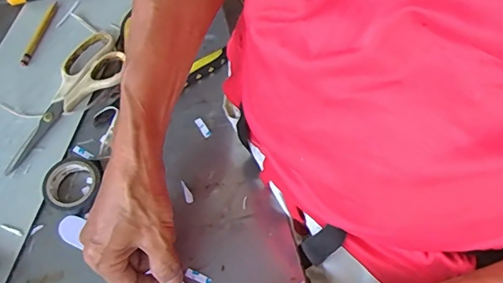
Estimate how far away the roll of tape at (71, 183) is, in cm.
46.1
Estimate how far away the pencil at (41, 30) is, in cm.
55.9
